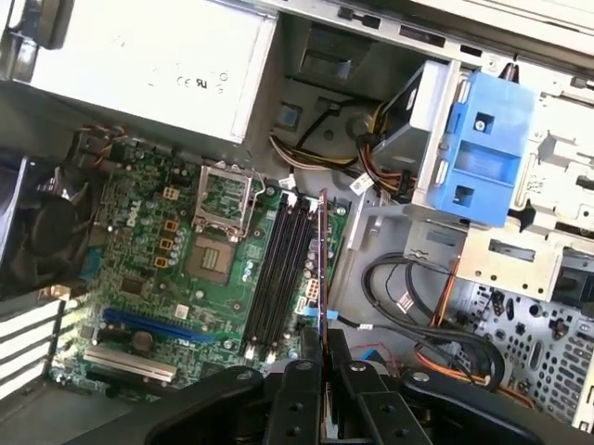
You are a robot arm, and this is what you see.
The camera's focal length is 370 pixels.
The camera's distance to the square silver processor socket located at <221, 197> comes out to 358 mm.
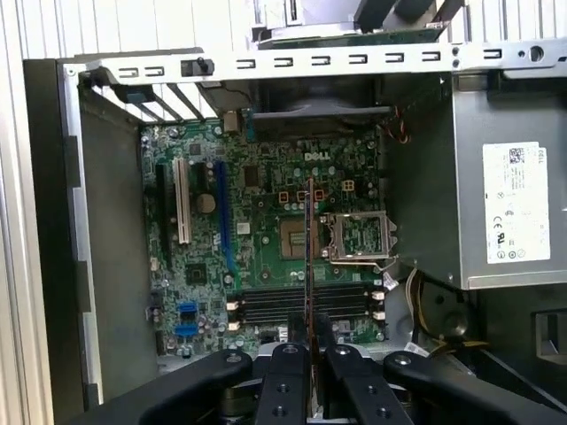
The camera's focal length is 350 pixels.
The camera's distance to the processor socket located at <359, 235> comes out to 369 mm.
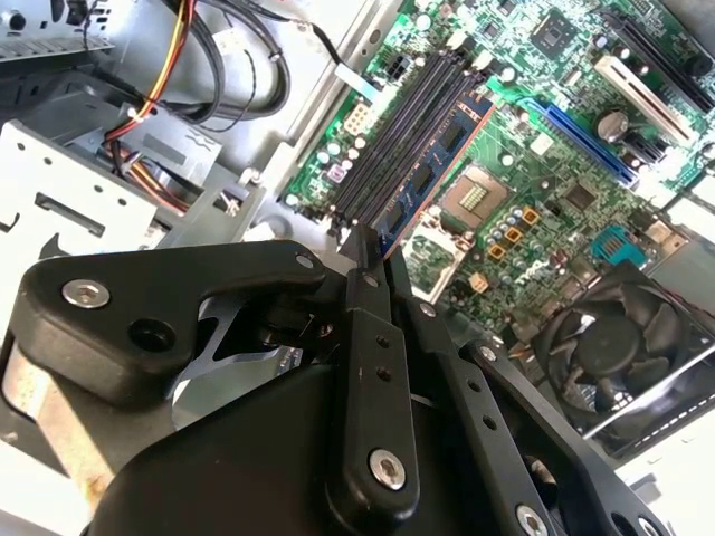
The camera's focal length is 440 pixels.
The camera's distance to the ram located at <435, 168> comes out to 153 mm.
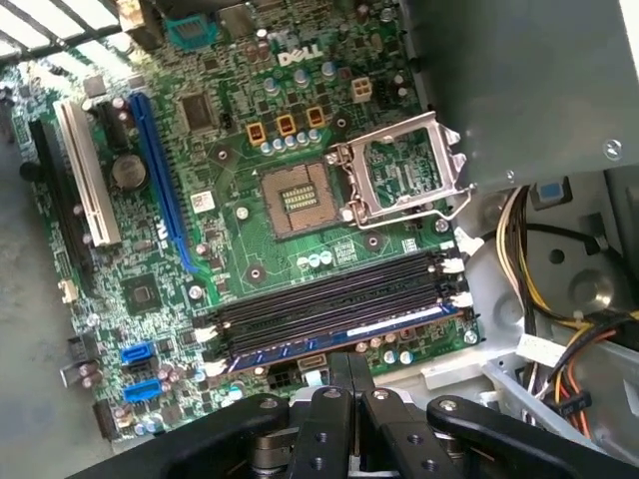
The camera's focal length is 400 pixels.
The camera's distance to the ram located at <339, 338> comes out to 217 mm.
